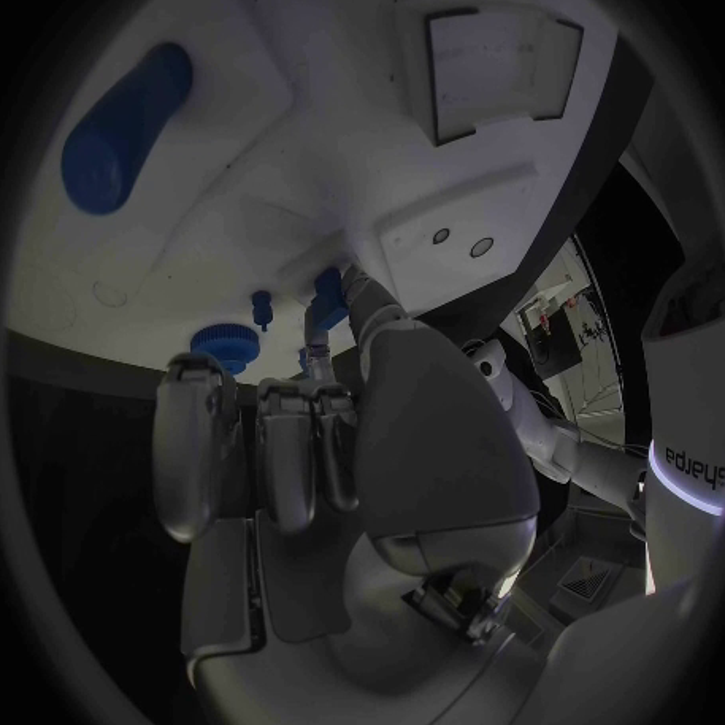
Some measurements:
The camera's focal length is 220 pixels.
**Check: the point at (329, 146) nearer than 20 centimetres to camera? Write 1 for yes and 0 for no.**
1

**closest to cam between the point at (541, 351) and the point at (229, 341)?**
The point at (229, 341).

**From where the camera sits, does the point at (451, 272) lie nearer than the point at (487, 205)? Write 1 for yes and 0 for no.**
0

**So how far is the point at (329, 146) from the point at (487, 205)?**
10.4 centimetres.

**What's the depth of the point at (535, 237) in this frame?**
17.6 centimetres.

**please estimate depth for the point at (310, 287)**
13.8 centimetres.

**Tell me how far it is between the point at (229, 341) and the point at (451, 272).**
19.7 centimetres.

**Now find how far the point at (535, 237) is from the point at (310, 287).**
24.4 centimetres.

